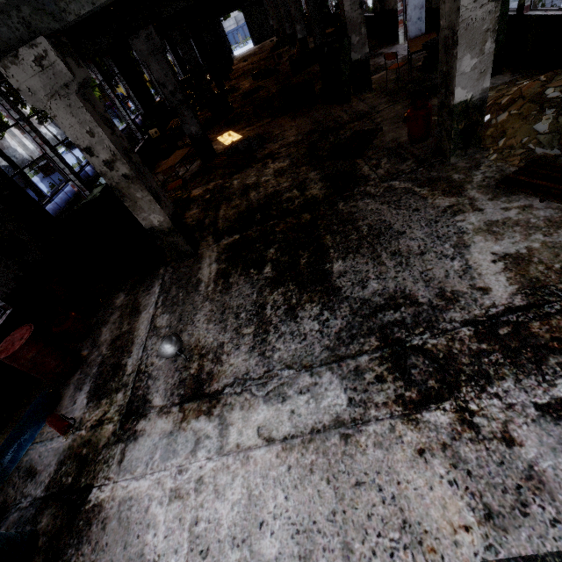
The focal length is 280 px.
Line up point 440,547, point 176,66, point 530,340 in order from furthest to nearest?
1. point 176,66
2. point 530,340
3. point 440,547

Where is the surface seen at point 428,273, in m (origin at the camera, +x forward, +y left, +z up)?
(3.87, -2.04, 0.10)

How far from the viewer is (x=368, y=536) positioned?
7.68ft

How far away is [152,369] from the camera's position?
4473 millimetres

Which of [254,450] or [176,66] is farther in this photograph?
[176,66]

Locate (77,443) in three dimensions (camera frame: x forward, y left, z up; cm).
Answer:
(400, 290, -232)

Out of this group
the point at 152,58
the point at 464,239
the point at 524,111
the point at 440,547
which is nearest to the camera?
the point at 440,547

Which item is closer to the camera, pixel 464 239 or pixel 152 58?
pixel 464 239

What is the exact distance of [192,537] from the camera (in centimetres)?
277

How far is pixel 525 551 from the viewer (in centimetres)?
201

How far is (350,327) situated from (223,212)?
500 cm

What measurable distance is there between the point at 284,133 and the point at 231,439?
967 cm

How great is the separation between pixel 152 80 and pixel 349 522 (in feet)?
68.9

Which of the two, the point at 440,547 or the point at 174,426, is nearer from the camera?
the point at 440,547

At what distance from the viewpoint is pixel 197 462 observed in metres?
3.25

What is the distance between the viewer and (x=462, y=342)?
123 inches

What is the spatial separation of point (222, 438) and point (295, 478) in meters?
0.99

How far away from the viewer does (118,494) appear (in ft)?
10.9

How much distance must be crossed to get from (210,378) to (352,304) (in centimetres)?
227

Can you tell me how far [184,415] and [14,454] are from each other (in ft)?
8.88

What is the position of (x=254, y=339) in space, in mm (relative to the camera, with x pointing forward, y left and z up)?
(4164, 397, -865)

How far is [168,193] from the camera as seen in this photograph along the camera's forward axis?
31.8 ft

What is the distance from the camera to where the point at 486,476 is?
7.67 ft
